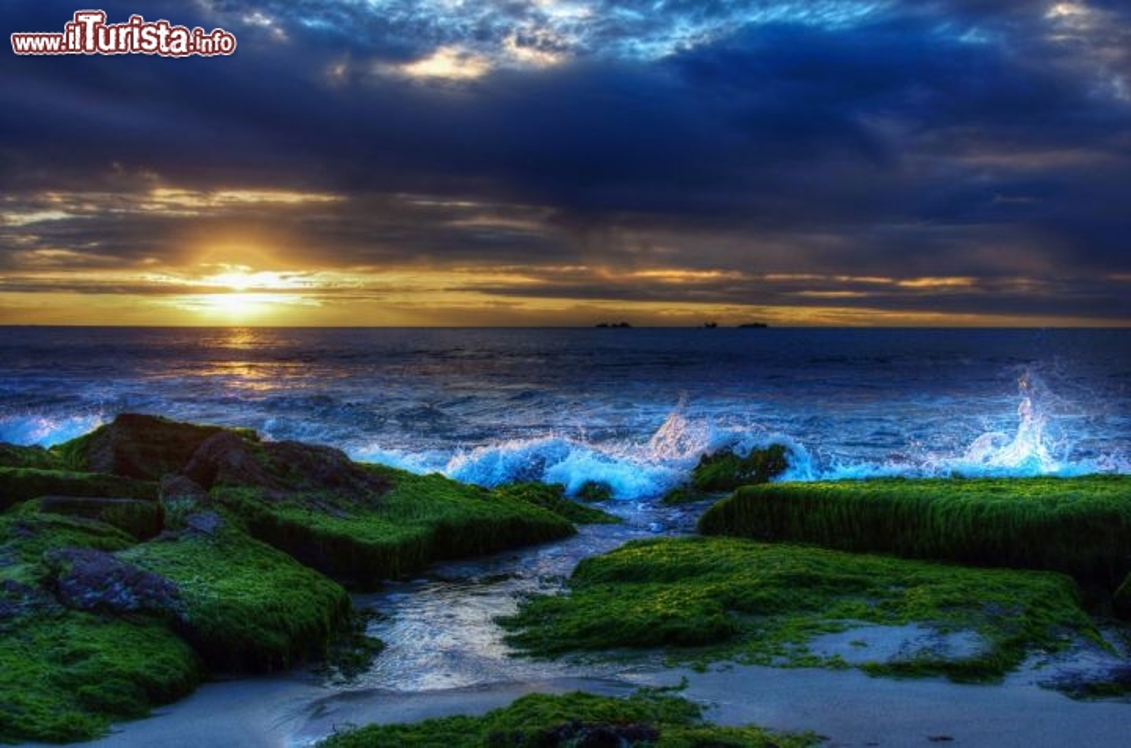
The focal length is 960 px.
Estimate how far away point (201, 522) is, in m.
7.78
